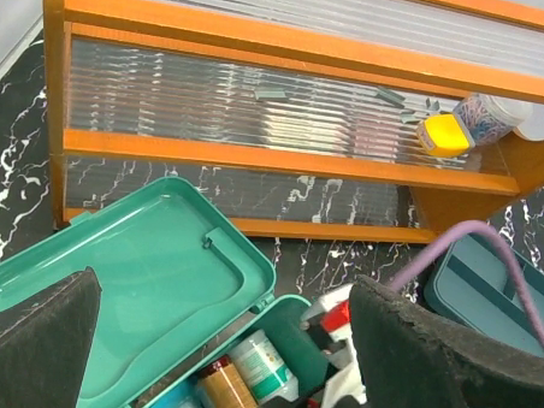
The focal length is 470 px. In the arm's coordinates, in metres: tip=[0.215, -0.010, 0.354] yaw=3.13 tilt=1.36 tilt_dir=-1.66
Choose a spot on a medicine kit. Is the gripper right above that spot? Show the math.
Medicine kit: at (178, 271)
Spot straight below the gripper: (129, 388)
Error right in the image ≈ 0.039 m
Error up in the image ≈ 0.107 m
Image right, in the arm's axes = (cos(yaw), sin(yaw)) = (cos(3.13), sin(3.13)) = (-1.000, 0.012)
Image up, in the arm's axes = (-sin(yaw), cos(yaw)) = (-0.012, -1.000)
Move = error right × image right + error up × image up = 0.039 × (-1.000, 0.012) + 0.107 × (-0.012, -1.000) = (-0.040, -0.107) m
Goal = tip + move = (0.215, -0.010) + (-0.040, -0.107) = (0.175, -0.117) m
Distance to move = √((-0.040)² + (-0.107)²) = 0.114 m
Lined up (within 0.02 m)? 0.114 ≥ 0.02, so no
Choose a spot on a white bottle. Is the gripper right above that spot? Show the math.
White bottle: at (255, 358)
Spot straight below the gripper: (129, 388)
Error right in the image ≈ 0.126 m
Error up in the image ≈ 0.043 m
Image right, in the arm's axes = (cos(yaw), sin(yaw)) = (cos(3.13), sin(3.13)) = (-1.000, 0.012)
Image up, in the arm's axes = (-sin(yaw), cos(yaw)) = (-0.012, -1.000)
Move = error right × image right + error up × image up = 0.126 × (-1.000, 0.012) + 0.043 × (-0.012, -1.000) = (-0.127, -0.041) m
Goal = tip + move = (0.215, -0.010) + (-0.127, -0.041) = (0.088, -0.051) m
Distance to move = √((-0.127)² + (-0.041)²) = 0.133 m
Lined up (within 0.02 m)? 0.133 ≥ 0.02, so no
